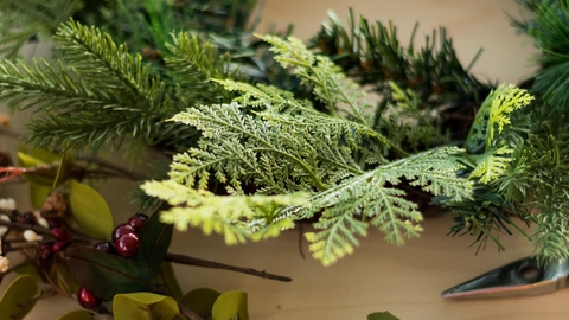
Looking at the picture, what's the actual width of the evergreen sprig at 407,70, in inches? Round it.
2
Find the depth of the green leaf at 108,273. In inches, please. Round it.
12
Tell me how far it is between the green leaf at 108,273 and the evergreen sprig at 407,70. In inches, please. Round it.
7
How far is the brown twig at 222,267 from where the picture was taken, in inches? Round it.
13
